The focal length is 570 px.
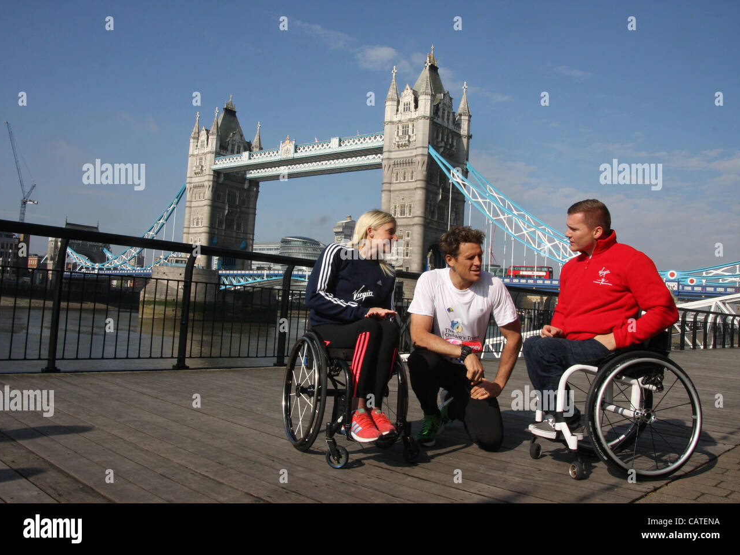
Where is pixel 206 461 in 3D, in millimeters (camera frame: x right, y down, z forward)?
(-590, 662, 2052)

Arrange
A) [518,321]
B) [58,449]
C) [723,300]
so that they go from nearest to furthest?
1. [58,449]
2. [518,321]
3. [723,300]

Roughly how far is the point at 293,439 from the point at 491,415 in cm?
84

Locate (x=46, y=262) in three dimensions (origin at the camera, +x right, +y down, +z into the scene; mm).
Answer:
(-39949, -1908, 70293)

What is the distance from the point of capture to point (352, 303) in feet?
7.46

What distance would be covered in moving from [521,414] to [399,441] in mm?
1115

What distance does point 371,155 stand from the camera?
4962 centimetres

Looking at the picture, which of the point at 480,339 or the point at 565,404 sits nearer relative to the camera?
the point at 565,404

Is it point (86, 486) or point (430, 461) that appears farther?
point (430, 461)

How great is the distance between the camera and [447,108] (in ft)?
159

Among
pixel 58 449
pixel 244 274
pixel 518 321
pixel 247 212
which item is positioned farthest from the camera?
pixel 247 212

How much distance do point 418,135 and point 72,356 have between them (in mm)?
39649

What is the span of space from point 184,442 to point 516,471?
1.31 metres

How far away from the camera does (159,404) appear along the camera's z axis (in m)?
2.99

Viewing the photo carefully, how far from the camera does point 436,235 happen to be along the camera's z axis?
4727 cm

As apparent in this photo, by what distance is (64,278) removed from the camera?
4170 millimetres

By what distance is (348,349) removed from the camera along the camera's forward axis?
222 cm

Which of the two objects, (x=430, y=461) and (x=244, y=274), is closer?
(x=430, y=461)

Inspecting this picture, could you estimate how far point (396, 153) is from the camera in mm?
46462

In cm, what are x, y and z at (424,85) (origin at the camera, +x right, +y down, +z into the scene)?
(454, -1601, 4730)

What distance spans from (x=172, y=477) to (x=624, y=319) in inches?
67.2

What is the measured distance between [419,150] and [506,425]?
4393 cm
